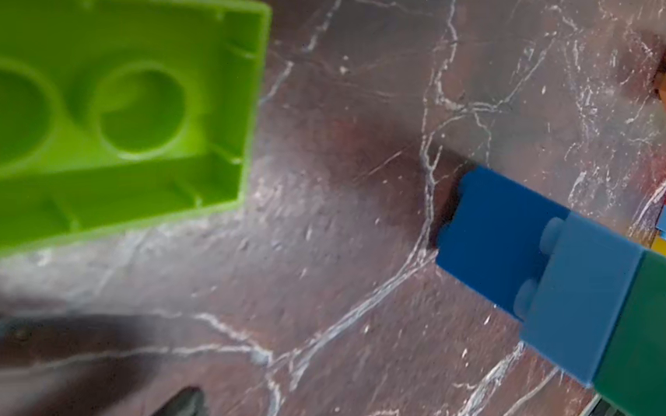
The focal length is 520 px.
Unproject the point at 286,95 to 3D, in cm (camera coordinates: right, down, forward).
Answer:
(-0.9, -2.1, 10.8)

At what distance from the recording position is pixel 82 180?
83mm

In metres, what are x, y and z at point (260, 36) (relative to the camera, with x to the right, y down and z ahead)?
(-0.011, -0.025, 0.082)

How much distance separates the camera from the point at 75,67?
7.4cm

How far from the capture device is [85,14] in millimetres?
72

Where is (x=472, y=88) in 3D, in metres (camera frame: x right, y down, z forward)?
(0.041, -0.033, 0.148)

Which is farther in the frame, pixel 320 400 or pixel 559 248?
pixel 320 400

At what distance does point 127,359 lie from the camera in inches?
4.44

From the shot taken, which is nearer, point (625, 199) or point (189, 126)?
point (189, 126)

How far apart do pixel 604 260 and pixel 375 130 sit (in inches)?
2.42

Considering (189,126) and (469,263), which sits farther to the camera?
(469,263)

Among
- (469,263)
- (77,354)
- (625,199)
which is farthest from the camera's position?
(625,199)

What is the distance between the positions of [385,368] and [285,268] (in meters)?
0.064

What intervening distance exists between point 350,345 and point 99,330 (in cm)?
7.1

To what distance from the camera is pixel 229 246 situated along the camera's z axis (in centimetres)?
11.6

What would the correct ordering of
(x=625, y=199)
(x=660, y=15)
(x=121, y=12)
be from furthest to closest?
(x=625, y=199) → (x=660, y=15) → (x=121, y=12)

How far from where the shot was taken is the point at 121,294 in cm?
10.6

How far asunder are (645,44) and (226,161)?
0.758 ft

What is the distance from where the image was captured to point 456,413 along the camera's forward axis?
9.08 inches

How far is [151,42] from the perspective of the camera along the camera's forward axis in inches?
3.05

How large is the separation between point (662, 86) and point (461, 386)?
181 millimetres

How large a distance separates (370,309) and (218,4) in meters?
0.102

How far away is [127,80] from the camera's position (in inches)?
3.08
